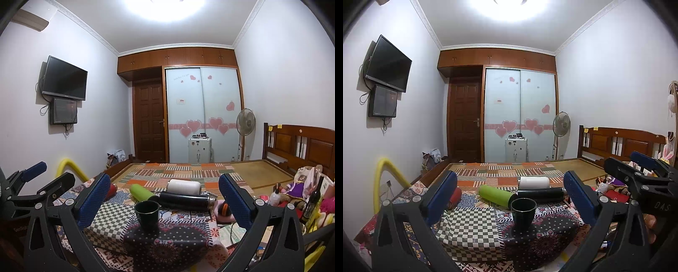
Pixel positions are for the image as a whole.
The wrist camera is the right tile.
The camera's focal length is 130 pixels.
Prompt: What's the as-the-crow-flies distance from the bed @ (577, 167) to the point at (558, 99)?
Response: 161.1 cm

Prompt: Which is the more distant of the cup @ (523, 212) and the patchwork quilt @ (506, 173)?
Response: The patchwork quilt

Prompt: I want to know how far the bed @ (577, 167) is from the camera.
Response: 140.0 cm

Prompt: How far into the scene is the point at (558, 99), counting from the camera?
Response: 252.4 cm

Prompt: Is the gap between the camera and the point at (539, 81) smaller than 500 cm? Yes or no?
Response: Yes

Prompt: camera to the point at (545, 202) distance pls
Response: 44.9 cm

